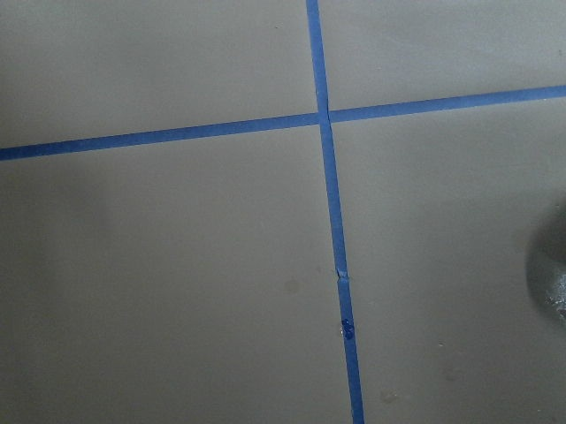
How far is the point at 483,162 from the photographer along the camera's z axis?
1.132 ft

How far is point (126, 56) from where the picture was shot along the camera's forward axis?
13.40 inches

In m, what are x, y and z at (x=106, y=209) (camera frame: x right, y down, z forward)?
(-0.148, -0.004, 0.344)

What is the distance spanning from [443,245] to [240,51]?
235mm

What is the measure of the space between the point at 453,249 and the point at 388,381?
0.410 ft

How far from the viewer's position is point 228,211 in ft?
1.132

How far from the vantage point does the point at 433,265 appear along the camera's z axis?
13.69 inches

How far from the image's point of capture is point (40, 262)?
1.130 ft

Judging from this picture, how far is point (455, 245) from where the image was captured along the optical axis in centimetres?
34.7

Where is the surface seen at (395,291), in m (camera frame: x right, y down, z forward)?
(0.095, 0.066, 0.348)

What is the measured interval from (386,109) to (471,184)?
9.5 cm

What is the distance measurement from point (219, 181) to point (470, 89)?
0.732ft

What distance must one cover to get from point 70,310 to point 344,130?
0.276m

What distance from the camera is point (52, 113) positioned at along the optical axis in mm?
341

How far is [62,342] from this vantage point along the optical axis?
1.137 ft

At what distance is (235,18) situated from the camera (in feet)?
1.116

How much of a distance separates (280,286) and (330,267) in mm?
45

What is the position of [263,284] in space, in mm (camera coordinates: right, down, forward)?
(-17, 60, 347)
